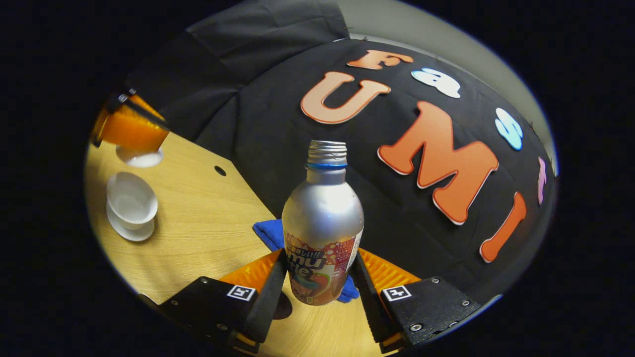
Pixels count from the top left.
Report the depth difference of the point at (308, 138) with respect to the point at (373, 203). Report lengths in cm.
8.5 cm
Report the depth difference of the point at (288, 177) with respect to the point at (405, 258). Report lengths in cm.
15.1 cm
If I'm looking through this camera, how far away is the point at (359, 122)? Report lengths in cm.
43.6 cm
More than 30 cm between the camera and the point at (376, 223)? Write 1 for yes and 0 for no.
1
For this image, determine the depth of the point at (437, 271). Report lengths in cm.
29.3 cm
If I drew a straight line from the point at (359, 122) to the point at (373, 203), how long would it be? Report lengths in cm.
26.9 cm
